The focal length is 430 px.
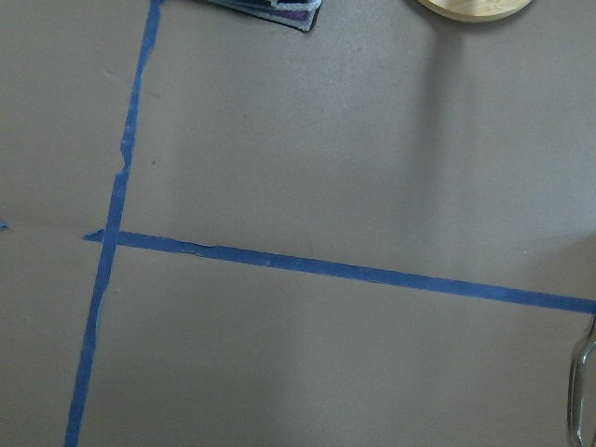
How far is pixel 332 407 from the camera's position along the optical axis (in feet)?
0.983

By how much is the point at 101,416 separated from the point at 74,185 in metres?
0.163

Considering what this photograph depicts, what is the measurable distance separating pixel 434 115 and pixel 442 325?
6.02 inches

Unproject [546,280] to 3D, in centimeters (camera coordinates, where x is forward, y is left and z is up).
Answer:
(31.0, -17.8, -4.2)

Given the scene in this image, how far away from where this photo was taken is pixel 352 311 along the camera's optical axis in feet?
1.003

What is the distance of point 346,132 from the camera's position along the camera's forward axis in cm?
31.7

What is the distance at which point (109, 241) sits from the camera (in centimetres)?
30.7

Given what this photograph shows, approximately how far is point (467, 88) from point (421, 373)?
0.212 m

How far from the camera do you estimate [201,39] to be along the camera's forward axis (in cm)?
32.1

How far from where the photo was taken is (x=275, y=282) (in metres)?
0.306

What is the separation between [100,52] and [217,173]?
0.126 m

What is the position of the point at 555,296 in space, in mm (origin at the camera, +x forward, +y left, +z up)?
(309, -184, -54)

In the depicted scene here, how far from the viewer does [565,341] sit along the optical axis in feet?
1.006

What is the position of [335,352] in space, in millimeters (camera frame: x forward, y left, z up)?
(303, -26, -92)

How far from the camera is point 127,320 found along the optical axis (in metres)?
0.302

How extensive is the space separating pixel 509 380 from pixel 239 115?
271mm

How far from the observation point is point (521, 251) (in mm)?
312

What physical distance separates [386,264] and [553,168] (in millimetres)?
145
